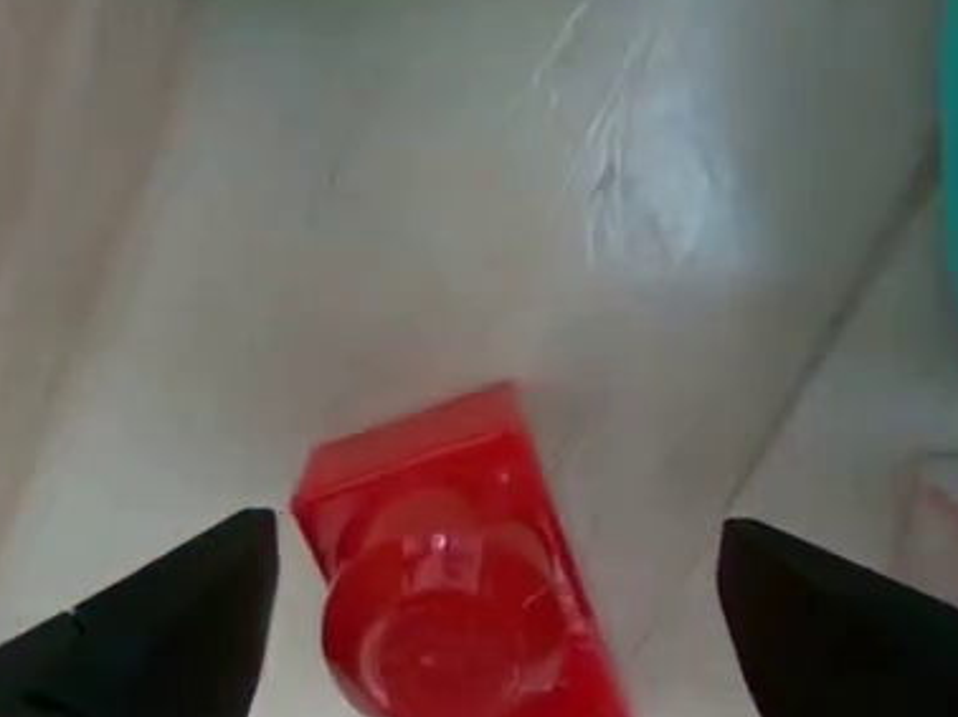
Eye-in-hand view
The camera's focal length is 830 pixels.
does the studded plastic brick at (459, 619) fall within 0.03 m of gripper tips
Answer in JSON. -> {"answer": true}
